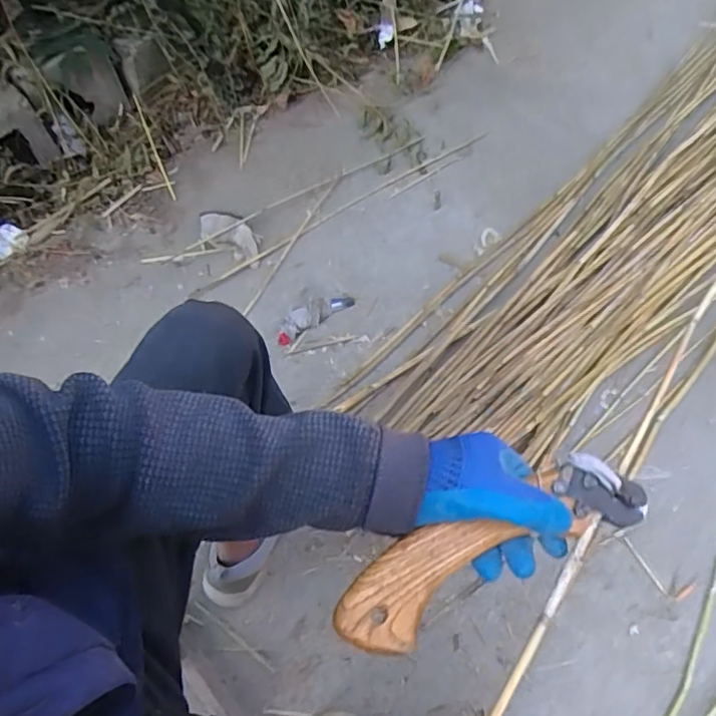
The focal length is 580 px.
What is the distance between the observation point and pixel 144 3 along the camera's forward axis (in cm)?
116.5

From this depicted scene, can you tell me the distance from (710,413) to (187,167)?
1.14m

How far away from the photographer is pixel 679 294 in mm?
1038

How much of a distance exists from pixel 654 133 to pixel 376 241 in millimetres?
654

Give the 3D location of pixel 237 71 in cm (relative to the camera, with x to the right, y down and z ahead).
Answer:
(-27.3, -64.6, 130.2)

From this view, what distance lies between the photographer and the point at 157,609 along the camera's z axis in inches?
19.51

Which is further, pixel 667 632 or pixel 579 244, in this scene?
pixel 579 244

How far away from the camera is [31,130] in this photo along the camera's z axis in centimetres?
116.9

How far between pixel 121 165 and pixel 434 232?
0.68 metres

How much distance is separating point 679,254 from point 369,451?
3.110 ft

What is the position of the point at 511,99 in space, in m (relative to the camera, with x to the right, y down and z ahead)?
(0.360, -0.604, 1.349)

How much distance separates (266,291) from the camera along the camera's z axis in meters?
1.12

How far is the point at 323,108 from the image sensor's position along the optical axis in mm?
1362

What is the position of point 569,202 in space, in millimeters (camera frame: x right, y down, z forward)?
(434, -321, 1188)

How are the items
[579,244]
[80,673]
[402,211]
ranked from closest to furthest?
1. [80,673]
2. [579,244]
3. [402,211]

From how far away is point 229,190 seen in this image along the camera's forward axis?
47.37 inches

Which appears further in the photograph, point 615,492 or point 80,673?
point 615,492

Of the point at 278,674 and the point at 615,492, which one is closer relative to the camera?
the point at 615,492

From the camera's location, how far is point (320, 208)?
3.978 ft

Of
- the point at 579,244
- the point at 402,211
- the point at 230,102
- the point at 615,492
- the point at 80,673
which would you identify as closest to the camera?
the point at 80,673

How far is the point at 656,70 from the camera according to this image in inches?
55.64

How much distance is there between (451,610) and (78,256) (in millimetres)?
952

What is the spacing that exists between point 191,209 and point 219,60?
0.34 m
